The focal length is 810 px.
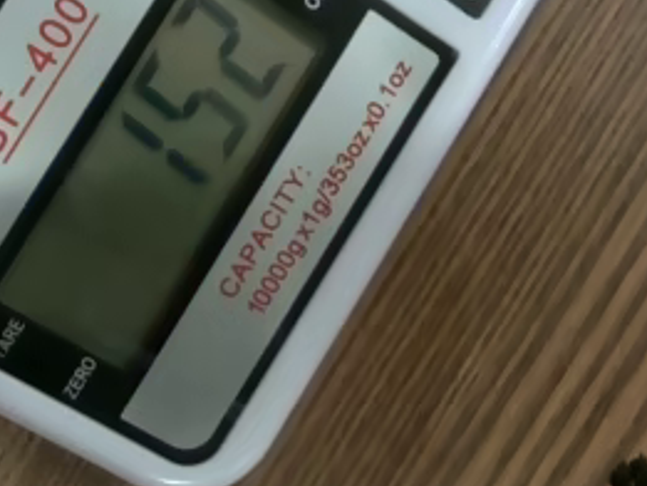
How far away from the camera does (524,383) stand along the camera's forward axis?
0.134m

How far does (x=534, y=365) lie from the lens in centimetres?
13.4

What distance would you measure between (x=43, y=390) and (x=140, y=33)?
47mm

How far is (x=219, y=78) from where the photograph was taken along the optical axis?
104 mm

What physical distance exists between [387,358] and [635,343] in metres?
0.042

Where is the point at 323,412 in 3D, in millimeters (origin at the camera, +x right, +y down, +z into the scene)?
(0, 27, 128)

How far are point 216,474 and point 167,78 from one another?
5.3 cm

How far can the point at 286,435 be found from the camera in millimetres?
127

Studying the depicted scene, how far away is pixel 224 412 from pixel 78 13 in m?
0.055

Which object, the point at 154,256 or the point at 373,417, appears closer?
the point at 154,256

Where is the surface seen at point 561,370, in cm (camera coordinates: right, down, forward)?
(3.8, 2.1, 13.5)

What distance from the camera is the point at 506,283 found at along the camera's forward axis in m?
0.132

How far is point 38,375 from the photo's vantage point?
101 millimetres

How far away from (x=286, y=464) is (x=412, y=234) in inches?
1.63

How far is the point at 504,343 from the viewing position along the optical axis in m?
0.133

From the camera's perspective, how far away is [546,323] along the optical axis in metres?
0.134

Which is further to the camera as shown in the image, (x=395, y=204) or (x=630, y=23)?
(x=630, y=23)

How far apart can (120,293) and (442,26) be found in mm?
56

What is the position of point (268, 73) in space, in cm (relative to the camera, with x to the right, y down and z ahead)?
(-0.7, -2.2, 10.5)

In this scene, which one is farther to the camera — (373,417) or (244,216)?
(373,417)

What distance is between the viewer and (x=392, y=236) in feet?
0.370
